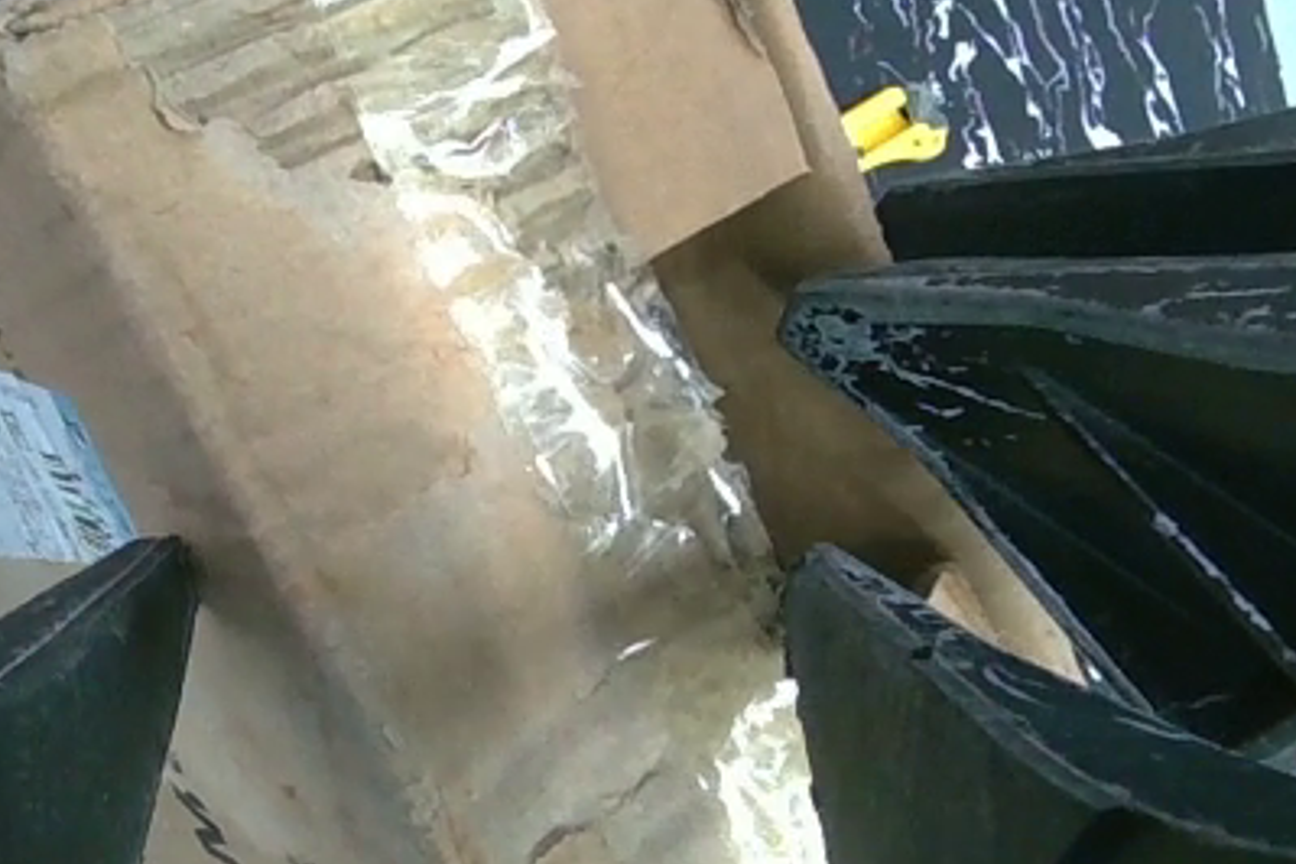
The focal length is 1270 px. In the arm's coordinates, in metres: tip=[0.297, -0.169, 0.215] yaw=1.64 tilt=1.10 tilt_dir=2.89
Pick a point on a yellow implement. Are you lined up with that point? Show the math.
Yellow implement: at (894, 128)
Spot straight below the gripper: (482, 572)
Gap right in the picture ≈ 0.307 m
Gap up in the picture ≈ 0.179 m
Picture right, in the arm's axes = (cos(yaw), sin(yaw)) = (cos(1.64), sin(1.64)) = (-0.069, 0.998)
Picture up, in the arm's axes = (-sin(yaw), cos(yaw)) = (-0.998, -0.069)
Move = gap right × picture right + gap up × picture up = 0.307 × (-0.069, 0.998) + 0.179 × (-0.998, -0.069) = (-0.200, 0.294) m
Target = tip + move = (0.297, -0.169) + (-0.200, 0.294) = (0.097, 0.125) m
Length of the move = √((-0.200)² + 0.294²) = 0.356 m
Lined up (within 0.02 m)? 0.356 ≥ 0.02, so no
